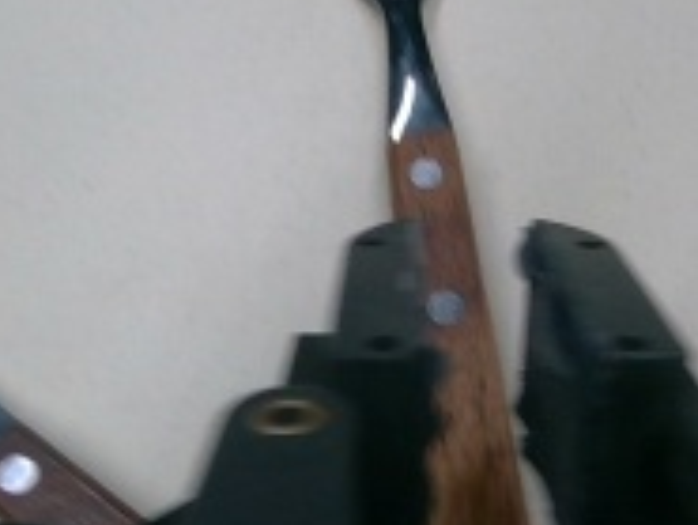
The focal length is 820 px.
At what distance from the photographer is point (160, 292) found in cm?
15.6

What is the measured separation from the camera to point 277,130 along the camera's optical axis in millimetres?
172

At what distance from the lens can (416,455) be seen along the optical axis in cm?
8.3

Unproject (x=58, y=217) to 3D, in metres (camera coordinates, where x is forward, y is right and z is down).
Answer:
(0.168, -0.057, -0.009)

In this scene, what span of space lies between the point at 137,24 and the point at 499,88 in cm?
8.4

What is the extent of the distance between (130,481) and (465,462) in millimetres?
59

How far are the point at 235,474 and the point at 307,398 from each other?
1.2 centimetres

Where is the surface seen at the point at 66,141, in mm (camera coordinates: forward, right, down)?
(179, -59, -25)

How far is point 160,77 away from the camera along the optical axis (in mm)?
184

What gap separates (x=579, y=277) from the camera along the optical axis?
0.09 metres

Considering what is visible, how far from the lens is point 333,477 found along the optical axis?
67mm

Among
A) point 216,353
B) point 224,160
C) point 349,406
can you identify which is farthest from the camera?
point 224,160

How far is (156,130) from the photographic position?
0.18 meters

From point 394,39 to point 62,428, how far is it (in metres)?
0.10

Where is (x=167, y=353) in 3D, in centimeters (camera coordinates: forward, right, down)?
(14.9, -3.2, 1.6)

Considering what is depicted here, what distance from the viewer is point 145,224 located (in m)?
0.16

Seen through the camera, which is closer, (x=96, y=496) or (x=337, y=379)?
(x=337, y=379)

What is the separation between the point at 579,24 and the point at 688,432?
4.88 inches

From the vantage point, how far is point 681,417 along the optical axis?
0.07m

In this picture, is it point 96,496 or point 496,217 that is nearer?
point 96,496

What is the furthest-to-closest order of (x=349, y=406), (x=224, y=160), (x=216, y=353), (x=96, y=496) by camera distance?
(x=224, y=160), (x=216, y=353), (x=96, y=496), (x=349, y=406)

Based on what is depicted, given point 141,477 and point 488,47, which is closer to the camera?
point 141,477

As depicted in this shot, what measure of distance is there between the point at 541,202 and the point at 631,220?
1.7 centimetres
